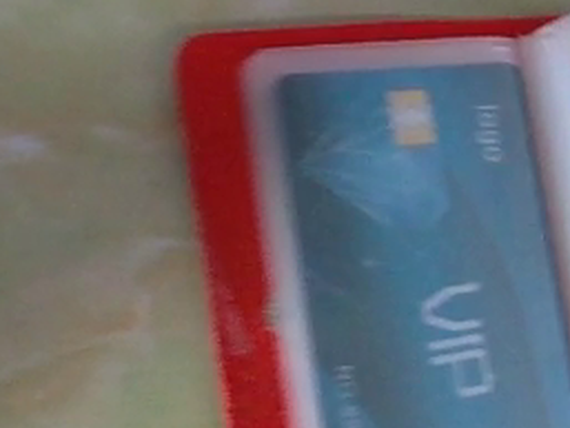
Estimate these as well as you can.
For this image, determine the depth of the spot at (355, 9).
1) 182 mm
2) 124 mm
1
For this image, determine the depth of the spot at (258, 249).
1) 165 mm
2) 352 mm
1
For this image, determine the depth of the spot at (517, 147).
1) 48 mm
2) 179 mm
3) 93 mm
2
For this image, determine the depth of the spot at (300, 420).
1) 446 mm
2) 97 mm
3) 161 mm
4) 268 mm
3
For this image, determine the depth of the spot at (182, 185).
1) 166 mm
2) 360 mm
1
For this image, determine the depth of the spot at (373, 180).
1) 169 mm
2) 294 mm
1
